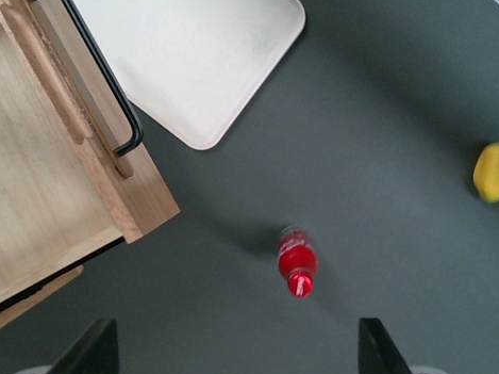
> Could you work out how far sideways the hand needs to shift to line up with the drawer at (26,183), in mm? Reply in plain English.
Compared with the fingertips, the drawer at (26,183) sits off to the side by 242 mm left.
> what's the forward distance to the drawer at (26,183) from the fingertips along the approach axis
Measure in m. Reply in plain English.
The along-axis distance from the fingertips to the drawer at (26,183) works out to 0.285 m.
